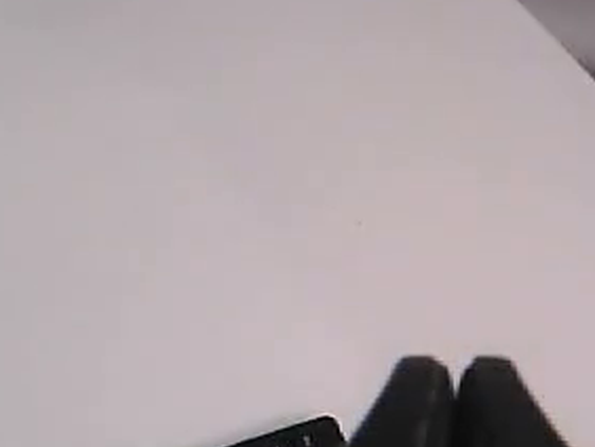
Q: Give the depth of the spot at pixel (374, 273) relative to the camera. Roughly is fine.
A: That's 67 cm.
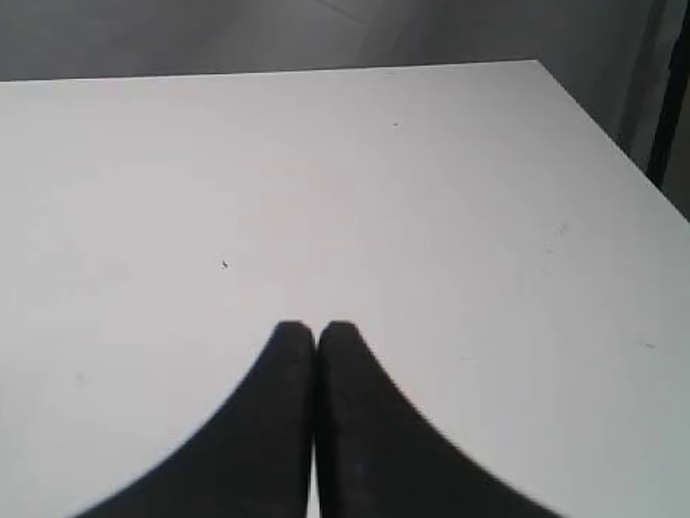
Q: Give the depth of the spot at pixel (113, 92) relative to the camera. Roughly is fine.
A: That's 58 cm.
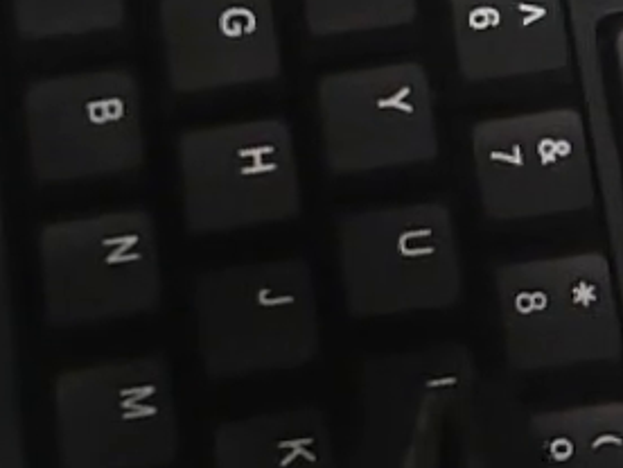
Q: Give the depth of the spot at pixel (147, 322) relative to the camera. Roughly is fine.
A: That's 15 cm.
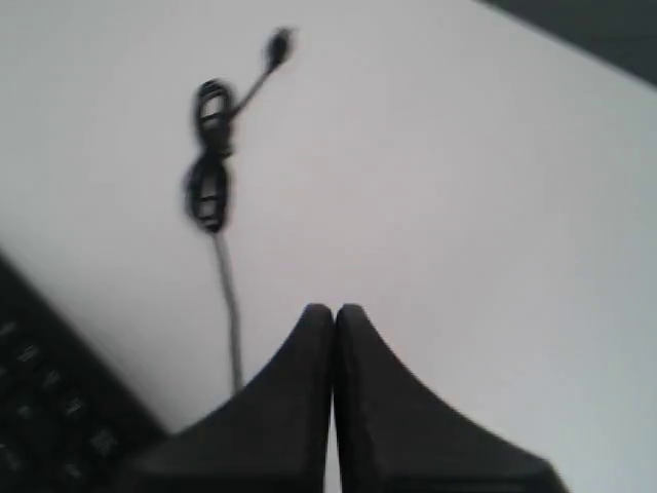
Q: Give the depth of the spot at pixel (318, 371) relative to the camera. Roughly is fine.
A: That's 8 cm.
